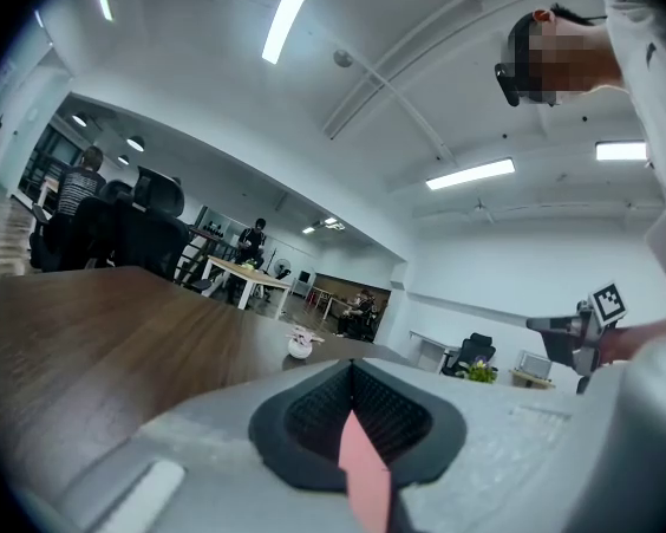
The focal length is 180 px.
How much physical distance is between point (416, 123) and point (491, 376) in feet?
9.322

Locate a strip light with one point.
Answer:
(293,5)

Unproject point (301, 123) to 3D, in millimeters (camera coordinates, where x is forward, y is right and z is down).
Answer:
(2439, -543, -2318)

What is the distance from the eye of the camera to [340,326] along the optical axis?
138.16 inches

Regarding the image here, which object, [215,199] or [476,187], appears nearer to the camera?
[476,187]

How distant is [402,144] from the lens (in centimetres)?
235.5

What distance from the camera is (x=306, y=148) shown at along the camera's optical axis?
2.541m

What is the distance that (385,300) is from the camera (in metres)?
3.778

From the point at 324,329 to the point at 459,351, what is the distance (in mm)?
2681

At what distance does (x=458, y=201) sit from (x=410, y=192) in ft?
2.982

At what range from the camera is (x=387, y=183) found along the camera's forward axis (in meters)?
3.291

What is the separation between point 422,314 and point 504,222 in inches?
87.50

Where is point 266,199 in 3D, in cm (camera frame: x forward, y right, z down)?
(524.9, -209.9, -209.7)

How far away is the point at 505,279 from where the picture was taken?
6.403 feet

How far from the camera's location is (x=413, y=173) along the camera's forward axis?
109.30 inches

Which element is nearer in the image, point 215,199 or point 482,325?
point 482,325

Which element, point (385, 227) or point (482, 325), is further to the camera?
point (385, 227)

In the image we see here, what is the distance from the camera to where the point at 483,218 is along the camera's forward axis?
7.905ft
